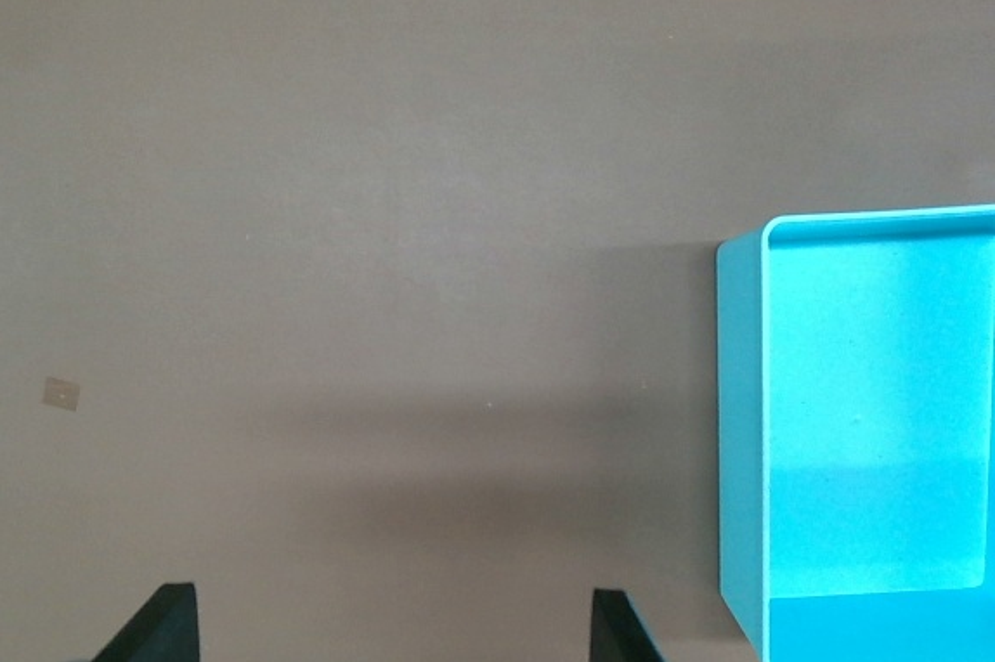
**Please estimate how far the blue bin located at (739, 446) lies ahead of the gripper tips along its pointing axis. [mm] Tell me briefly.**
Estimated 332 mm.

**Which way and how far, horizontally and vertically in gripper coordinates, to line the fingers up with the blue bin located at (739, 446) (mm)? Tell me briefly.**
Move 235 mm right and 43 mm down.

